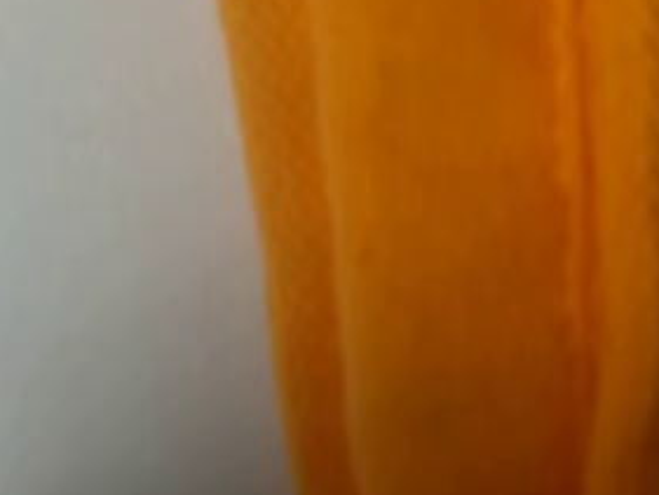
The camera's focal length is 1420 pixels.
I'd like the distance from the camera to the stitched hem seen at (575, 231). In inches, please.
Around 4.1 inches.
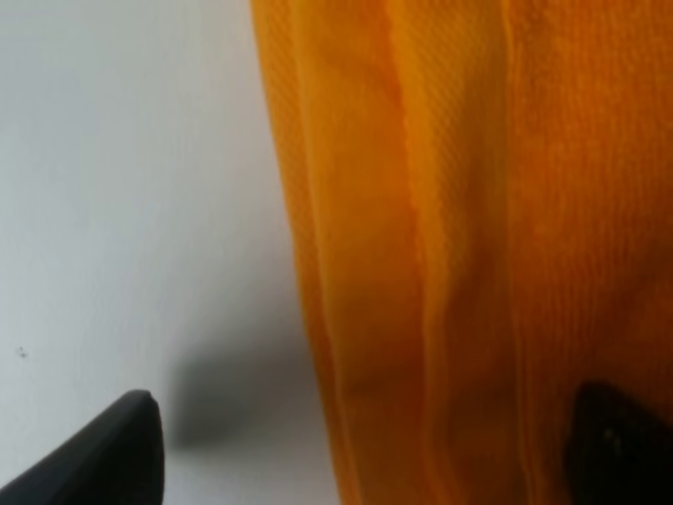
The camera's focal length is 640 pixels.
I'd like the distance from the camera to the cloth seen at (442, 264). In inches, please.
Around 4.3 inches.
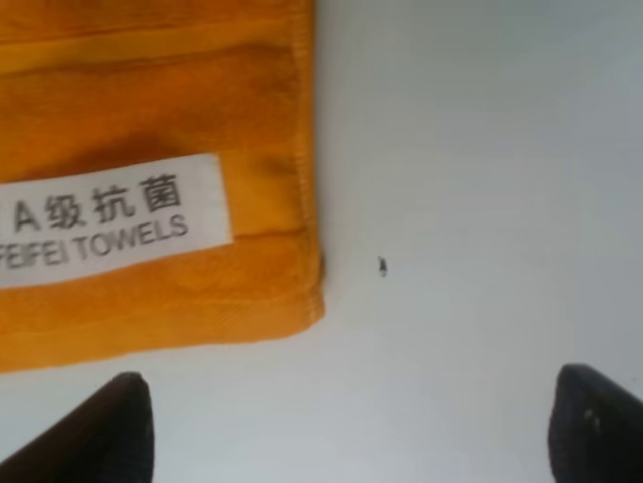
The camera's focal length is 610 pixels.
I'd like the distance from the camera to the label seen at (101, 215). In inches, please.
Around 7.0 inches.
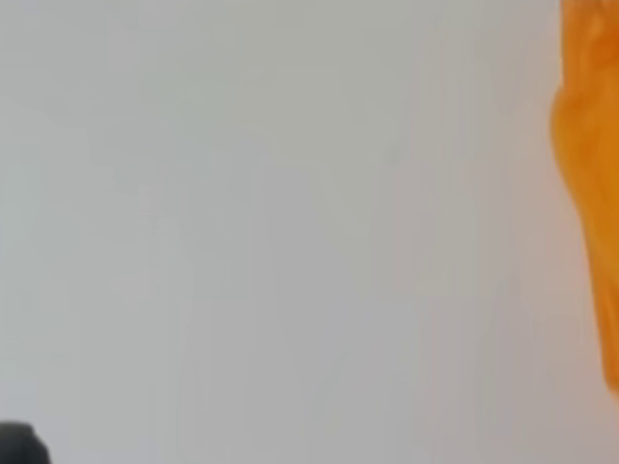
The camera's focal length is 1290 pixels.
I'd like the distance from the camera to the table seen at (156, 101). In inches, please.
Around 18.5 inches.
